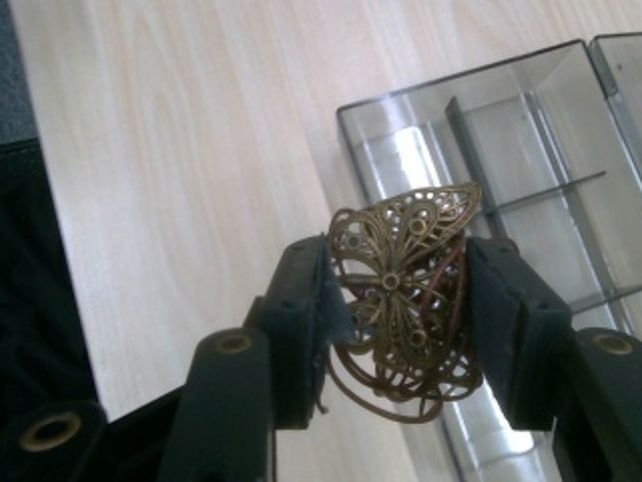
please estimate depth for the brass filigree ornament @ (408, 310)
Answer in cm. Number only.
9.9
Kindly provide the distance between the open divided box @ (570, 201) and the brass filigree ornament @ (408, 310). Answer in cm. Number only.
17.6
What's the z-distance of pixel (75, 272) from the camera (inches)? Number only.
9.1
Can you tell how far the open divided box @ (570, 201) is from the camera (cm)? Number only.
22.6
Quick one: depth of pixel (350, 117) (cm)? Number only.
20.1
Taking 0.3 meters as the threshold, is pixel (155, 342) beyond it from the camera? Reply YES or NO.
NO
